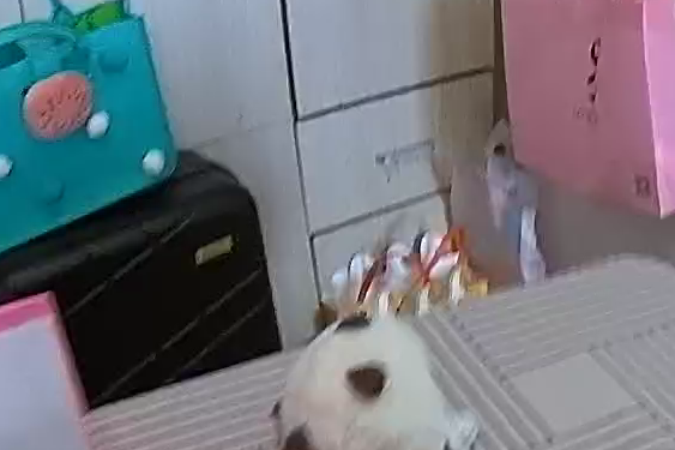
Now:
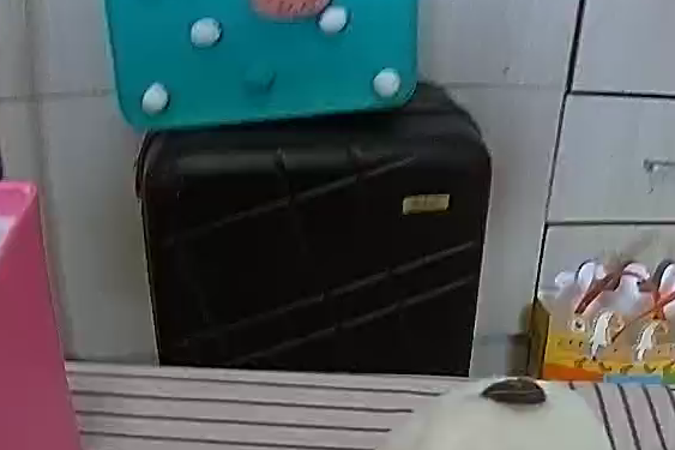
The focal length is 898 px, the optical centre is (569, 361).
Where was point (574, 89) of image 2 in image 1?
[301, 116]
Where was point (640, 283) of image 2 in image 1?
[404, 259]
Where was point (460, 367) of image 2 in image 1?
hidden
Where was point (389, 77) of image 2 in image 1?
[154, 157]
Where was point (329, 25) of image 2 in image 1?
[95, 130]
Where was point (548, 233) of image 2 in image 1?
[315, 243]
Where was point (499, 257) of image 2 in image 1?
[282, 276]
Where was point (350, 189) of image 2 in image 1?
[151, 257]
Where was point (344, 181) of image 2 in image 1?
[145, 253]
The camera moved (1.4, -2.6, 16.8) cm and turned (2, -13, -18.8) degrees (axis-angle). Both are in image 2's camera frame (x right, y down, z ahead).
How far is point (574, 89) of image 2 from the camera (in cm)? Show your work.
In image 1: (301, 116)
Lens distortion: too large to triangulate
Depth ≈ 103.5 cm
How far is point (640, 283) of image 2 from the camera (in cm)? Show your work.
In image 1: (404, 259)
Lens distortion: small
Corrected for the turn = (404, 259) rotated by (-2, 13, 18.8) degrees = (642, 277)
Shift in y = 277 - 283 = -6 px, too small to triangulate
Depth ≈ 119.7 cm
